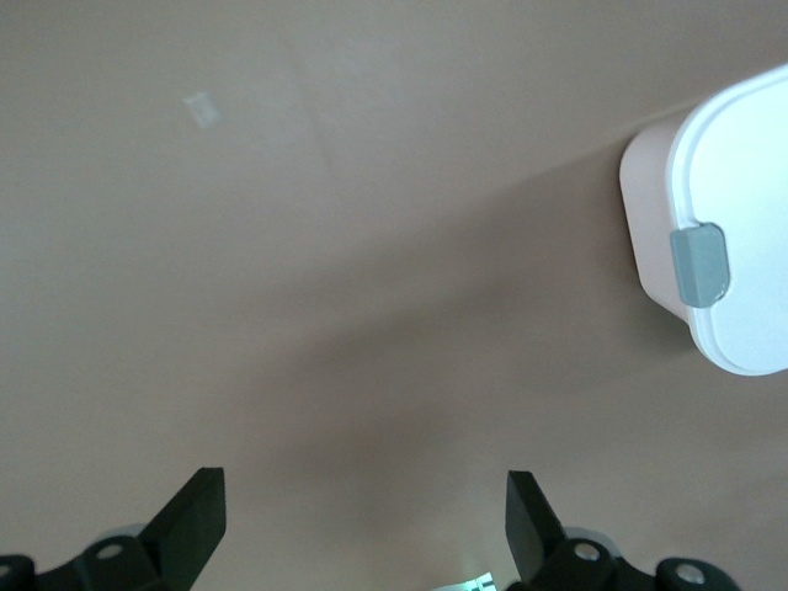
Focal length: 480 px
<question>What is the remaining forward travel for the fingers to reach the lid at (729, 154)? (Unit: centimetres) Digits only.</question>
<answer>19.3</answer>
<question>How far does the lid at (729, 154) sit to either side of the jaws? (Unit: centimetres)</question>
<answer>25.0 to the right</answer>
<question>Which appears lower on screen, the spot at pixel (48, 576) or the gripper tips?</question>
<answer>the spot at pixel (48, 576)</answer>
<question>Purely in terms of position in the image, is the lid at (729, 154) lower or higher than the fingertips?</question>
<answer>higher</answer>
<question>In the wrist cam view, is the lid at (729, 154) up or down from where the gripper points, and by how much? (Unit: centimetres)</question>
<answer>15.2 up</answer>
